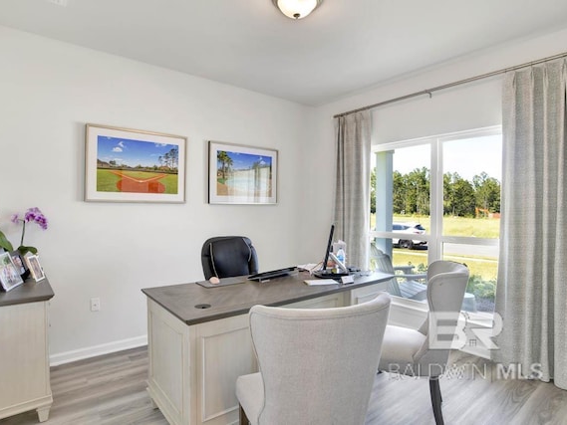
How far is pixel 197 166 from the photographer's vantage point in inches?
138

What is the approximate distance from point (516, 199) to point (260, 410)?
2524 millimetres

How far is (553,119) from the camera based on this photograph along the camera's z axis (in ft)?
8.22

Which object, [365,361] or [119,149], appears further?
[119,149]

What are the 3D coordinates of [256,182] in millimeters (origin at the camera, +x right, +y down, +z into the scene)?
(-321, -356, 3991)

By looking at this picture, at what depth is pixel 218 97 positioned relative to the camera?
3.65 m

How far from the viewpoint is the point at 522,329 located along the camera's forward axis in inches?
102

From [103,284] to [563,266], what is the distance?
366 cm

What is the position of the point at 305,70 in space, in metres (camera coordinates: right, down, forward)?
(0.21, -1.40, 3.29)

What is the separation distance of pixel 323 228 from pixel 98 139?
8.84 ft

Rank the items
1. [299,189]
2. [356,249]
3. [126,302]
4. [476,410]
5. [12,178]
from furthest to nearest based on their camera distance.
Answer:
[299,189] > [356,249] > [126,302] > [12,178] > [476,410]

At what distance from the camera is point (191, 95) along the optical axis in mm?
3451

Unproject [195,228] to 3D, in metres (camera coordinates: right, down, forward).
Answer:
(-0.92, 0.17, 3.50)

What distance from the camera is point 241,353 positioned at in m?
1.78

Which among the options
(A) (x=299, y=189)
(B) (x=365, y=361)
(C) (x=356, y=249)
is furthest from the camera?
(A) (x=299, y=189)

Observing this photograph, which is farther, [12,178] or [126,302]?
[126,302]

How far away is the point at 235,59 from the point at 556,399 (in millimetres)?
3595

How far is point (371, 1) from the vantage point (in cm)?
218

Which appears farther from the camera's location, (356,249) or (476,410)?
(356,249)

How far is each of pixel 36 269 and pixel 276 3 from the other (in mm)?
2433

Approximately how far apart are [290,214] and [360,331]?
10.6ft

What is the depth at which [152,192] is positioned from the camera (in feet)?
10.4

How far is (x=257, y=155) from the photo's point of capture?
13.1 ft
